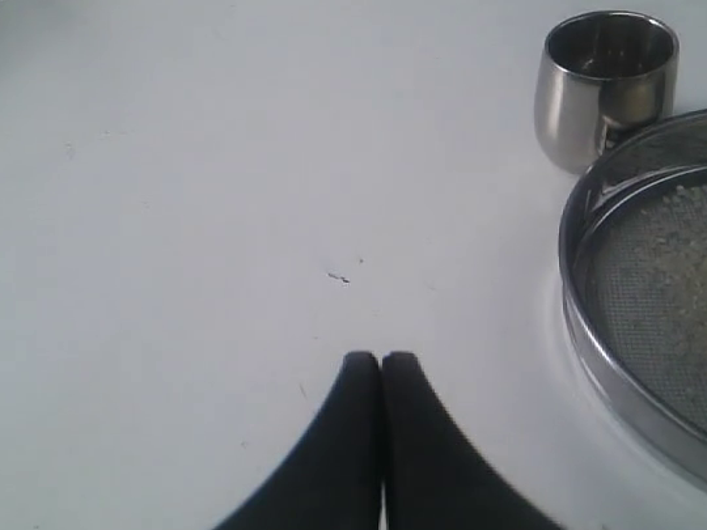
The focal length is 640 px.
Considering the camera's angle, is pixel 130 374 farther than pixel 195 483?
Yes

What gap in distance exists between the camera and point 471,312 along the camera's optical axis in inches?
13.10

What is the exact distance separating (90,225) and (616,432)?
13.14 inches

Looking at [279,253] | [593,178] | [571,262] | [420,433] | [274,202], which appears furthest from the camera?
[274,202]

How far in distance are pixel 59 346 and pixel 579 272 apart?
0.919ft

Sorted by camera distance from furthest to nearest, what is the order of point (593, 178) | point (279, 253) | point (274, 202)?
1. point (274, 202)
2. point (279, 253)
3. point (593, 178)

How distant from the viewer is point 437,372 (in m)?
0.313

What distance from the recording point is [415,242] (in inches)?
14.55

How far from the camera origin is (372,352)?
1.069 ft

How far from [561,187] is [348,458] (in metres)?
0.329

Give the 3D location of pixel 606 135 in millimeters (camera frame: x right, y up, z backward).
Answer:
(137, 70, -343)

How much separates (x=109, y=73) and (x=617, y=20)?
410 mm

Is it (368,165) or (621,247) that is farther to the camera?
(368,165)

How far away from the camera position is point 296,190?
417mm

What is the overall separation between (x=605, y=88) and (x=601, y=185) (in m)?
0.049

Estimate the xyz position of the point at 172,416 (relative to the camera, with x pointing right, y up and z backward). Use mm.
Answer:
(-88, -73, -323)

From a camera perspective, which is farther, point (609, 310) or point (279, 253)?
point (279, 253)

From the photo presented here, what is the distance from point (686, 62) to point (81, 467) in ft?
1.460

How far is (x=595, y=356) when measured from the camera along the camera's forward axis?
266 mm

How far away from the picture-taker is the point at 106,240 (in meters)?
0.414

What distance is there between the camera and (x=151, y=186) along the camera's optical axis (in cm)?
44.3

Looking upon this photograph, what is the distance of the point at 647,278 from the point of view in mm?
320

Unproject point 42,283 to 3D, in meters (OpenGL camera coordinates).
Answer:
(-0.187, -0.011, -0.398)
